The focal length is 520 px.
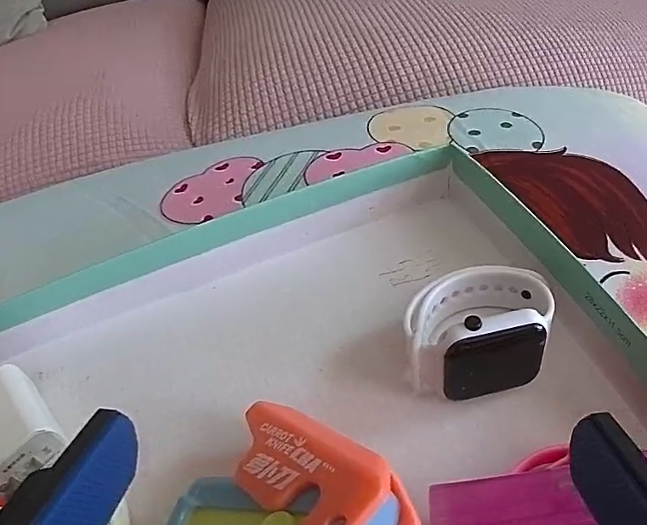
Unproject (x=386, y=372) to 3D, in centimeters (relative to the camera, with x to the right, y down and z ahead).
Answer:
(2.3, 4.1, 19.1)

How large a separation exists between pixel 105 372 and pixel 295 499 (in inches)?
4.66

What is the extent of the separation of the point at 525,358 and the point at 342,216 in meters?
0.110

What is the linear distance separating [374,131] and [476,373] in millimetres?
188

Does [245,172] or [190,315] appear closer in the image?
[190,315]

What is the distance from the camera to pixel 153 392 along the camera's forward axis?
7.76 inches

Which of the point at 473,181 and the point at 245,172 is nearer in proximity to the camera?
the point at 473,181

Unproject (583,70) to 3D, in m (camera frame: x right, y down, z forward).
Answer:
(0.226, -0.168, 0.395)

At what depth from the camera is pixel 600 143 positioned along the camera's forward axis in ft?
0.889

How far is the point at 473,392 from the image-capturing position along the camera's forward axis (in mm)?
171

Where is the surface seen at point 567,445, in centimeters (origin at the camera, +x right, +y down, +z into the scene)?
(7.5, 5.7, 14.3)

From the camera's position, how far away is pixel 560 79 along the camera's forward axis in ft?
1.281

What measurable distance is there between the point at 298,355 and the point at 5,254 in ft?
0.662

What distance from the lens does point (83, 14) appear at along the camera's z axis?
673 millimetres

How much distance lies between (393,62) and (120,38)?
356mm

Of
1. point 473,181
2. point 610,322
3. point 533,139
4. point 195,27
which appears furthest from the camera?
point 195,27

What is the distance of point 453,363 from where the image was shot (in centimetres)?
16.1

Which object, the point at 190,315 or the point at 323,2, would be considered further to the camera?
the point at 323,2

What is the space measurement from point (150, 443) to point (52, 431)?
38mm

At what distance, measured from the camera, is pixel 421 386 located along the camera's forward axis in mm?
177

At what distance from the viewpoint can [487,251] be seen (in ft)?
0.737

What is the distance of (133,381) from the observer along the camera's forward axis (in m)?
0.201

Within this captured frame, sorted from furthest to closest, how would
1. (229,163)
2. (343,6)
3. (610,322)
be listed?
(343,6) → (229,163) → (610,322)
